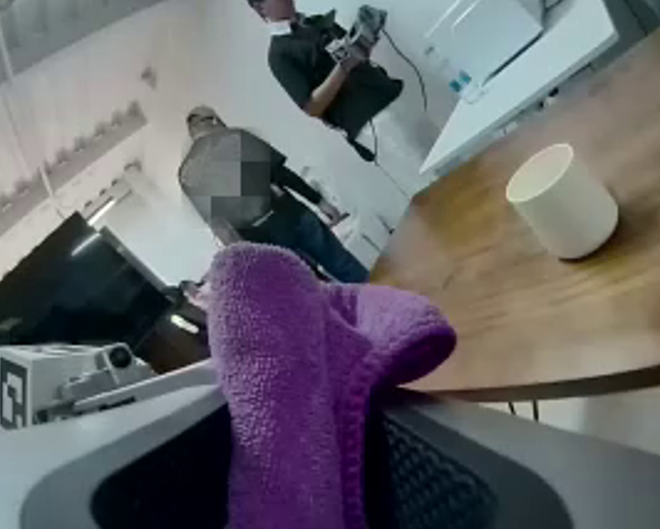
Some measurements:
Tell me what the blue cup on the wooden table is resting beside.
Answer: The cup on the wooden table is off-white, not blue, and nothing else is right beside it on the tabletop.
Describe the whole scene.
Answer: The view is tilted and shows a room with a purple fuzzy cloth in the foreground, held over a grey and black surface or gripper. An off-white cup sits on a wooden table to the right. Two people in dark tops stand in the background, one of them holding a device with a cable, and a large dark screen is on the left.
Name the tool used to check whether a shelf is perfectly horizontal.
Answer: A spirit level.
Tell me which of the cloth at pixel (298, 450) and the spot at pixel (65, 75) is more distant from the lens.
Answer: the spot at pixel (65, 75)
